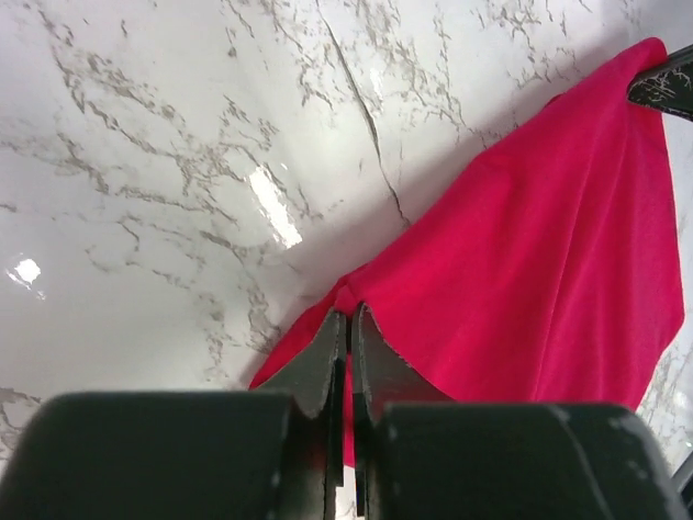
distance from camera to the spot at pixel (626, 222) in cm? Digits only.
24.0
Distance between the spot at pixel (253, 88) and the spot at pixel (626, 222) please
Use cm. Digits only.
21.8
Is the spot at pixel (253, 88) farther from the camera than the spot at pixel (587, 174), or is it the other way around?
spot at pixel (587, 174)
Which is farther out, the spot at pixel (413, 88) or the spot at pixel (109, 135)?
spot at pixel (413, 88)
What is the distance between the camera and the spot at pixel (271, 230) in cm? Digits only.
15.4
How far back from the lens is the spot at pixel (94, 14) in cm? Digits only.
11.5
